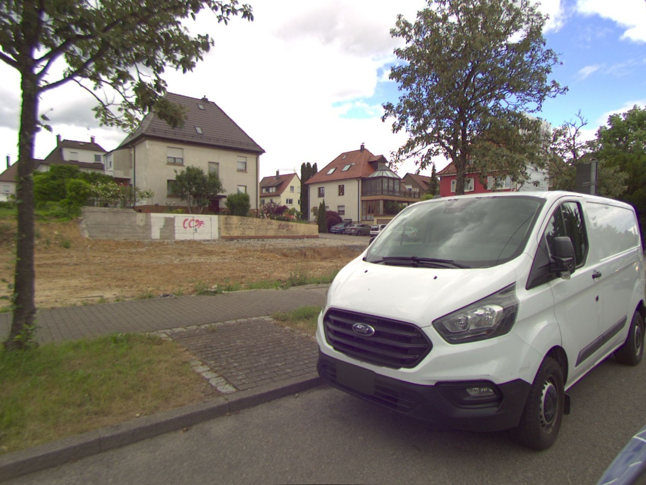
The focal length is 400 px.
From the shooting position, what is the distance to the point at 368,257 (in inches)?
160

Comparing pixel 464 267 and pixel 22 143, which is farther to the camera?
pixel 22 143

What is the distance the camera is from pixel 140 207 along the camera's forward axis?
35155mm

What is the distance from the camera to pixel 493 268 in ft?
9.59

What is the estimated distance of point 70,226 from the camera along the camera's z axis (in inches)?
1043

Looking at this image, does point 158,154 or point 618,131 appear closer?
point 158,154

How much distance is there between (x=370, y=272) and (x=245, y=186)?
38.0m

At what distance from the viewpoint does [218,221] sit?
113 feet

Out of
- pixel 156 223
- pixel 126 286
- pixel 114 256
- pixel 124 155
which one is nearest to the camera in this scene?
pixel 126 286

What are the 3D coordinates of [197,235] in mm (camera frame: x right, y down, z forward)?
(-10407, -584, 33274)

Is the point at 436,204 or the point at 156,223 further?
the point at 156,223

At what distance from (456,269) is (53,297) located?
7.88 m

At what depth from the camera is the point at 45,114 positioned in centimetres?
386

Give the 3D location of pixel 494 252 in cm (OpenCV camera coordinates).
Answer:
(136, 8, 318)

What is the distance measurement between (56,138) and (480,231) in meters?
67.3

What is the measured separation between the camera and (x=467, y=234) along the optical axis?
4900mm

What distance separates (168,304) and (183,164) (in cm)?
3153

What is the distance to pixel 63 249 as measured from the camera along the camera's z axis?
18890 mm

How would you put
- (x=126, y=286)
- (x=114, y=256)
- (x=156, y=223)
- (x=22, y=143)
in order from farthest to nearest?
(x=156, y=223) → (x=114, y=256) → (x=126, y=286) → (x=22, y=143)

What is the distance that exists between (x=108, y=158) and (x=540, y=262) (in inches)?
1661

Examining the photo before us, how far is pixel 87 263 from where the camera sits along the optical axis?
14.2 m

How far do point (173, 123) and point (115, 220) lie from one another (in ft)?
95.2

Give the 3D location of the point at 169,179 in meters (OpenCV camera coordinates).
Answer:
(-13.49, -5.34, 35.32)
